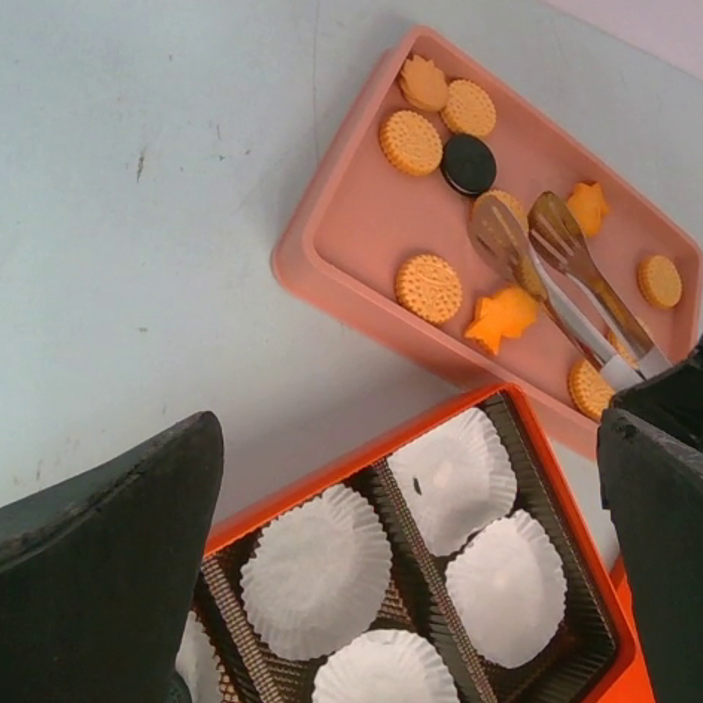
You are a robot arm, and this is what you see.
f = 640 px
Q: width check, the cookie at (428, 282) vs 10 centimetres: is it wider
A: No.
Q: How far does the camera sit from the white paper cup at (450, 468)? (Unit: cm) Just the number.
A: 43
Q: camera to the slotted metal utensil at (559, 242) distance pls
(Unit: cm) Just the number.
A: 48
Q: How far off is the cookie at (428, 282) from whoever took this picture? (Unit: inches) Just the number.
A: 17
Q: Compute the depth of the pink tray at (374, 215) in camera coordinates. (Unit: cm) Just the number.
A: 43
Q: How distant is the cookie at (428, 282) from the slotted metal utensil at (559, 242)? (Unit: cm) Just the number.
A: 12
